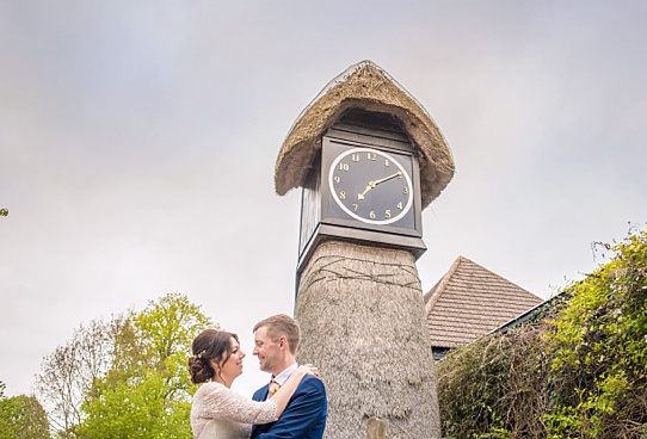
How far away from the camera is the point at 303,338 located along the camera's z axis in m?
4.21

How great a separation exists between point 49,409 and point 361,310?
5218 mm

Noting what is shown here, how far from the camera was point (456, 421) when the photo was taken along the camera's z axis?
453 centimetres

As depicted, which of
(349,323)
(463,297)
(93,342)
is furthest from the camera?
(93,342)

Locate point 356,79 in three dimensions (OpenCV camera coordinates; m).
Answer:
(0.27, -1.16, 4.91)

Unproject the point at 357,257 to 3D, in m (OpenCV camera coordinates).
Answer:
(0.25, 0.28, 4.43)

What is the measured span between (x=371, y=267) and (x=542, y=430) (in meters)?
1.57

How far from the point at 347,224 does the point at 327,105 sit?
1036mm

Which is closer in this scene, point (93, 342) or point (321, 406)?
point (321, 406)

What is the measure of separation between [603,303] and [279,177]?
2.88 meters

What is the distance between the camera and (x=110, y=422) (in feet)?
23.3

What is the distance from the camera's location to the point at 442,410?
4.67 m

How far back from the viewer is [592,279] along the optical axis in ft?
11.7

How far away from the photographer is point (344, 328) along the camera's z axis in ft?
13.3

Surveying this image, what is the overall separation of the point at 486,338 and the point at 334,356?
4.41 feet

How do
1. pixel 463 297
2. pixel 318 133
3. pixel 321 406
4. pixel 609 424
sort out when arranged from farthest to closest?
pixel 463 297
pixel 318 133
pixel 609 424
pixel 321 406

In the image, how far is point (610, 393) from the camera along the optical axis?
3.18 m

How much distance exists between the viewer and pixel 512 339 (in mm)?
4328

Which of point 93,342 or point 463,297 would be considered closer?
point 463,297

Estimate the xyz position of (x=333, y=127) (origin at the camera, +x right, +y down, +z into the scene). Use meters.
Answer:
(0.08, -0.78, 4.97)

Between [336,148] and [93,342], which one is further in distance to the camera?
[93,342]

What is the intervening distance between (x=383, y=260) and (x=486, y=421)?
138cm

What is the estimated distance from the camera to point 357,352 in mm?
3957
